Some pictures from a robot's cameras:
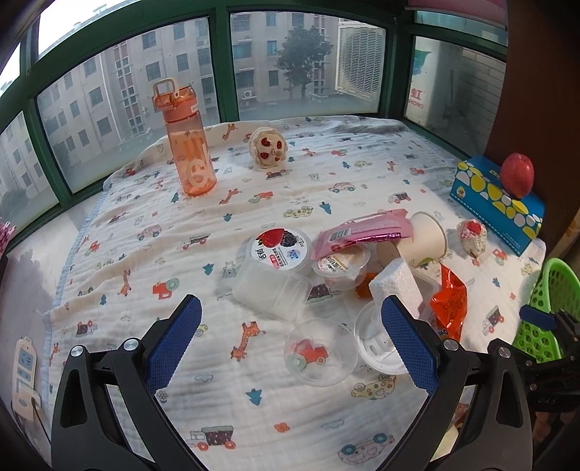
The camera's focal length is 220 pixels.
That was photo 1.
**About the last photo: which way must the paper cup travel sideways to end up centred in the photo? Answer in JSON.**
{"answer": "left"}

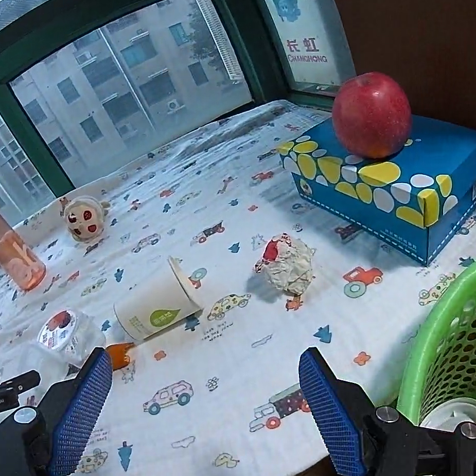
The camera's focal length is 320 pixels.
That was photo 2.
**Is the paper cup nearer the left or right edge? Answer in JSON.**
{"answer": "left"}

